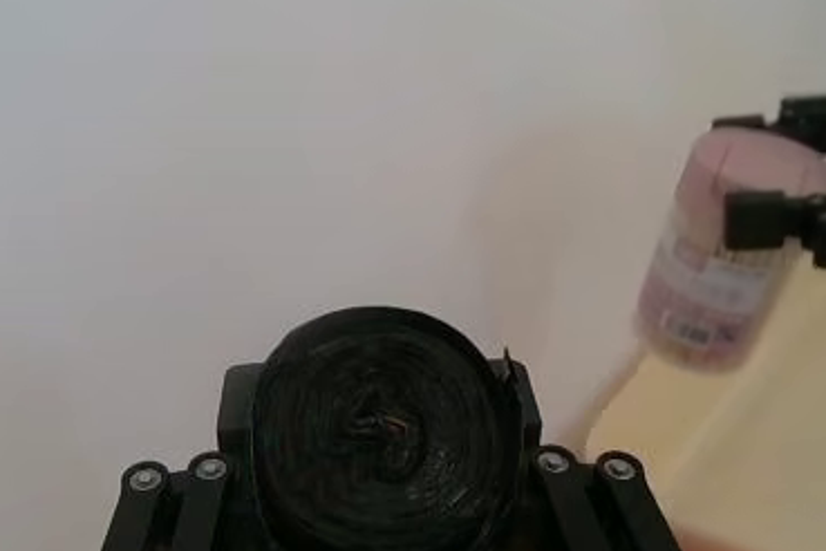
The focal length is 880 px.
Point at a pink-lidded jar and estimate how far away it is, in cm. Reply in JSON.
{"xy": [706, 296], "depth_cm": 30.0}
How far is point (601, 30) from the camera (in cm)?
45.9
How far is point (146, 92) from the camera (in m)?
0.28
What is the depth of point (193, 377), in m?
0.30
